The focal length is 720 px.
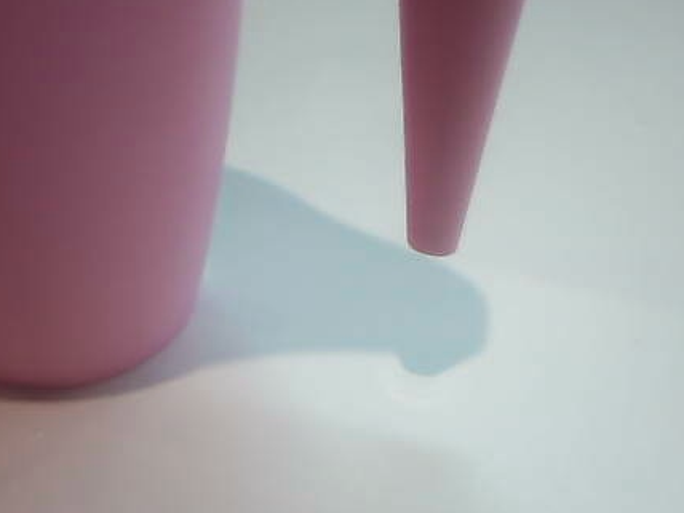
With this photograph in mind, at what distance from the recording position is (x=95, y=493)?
0.19 metres

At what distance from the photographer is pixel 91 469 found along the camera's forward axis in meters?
0.19

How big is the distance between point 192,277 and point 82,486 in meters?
0.06

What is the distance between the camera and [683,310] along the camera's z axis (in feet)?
0.79

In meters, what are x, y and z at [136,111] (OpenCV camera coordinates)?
(-0.041, -0.029, 0.153)

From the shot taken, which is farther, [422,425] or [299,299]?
[299,299]

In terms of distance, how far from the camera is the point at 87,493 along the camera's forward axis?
0.19 m

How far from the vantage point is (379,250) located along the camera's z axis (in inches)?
10.56

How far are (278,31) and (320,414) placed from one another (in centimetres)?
28.9

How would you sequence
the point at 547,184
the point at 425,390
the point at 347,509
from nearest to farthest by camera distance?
the point at 347,509 → the point at 425,390 → the point at 547,184

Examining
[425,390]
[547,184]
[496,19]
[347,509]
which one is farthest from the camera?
[547,184]

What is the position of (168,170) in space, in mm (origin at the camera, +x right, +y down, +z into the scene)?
(-39, -19, 170)

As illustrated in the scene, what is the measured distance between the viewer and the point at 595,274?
0.26 meters

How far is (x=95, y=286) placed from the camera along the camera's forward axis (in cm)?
18.2

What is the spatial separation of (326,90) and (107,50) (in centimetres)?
24.3

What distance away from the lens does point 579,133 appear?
13.37 inches

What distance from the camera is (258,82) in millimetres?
380

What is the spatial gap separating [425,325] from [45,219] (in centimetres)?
12.1

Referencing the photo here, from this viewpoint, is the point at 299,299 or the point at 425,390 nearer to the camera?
the point at 425,390

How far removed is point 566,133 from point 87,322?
0.24 meters

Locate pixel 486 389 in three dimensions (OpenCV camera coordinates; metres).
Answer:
(0.043, 0.040, 0.213)

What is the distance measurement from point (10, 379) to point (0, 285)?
0.05 m

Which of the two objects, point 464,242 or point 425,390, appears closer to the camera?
point 425,390
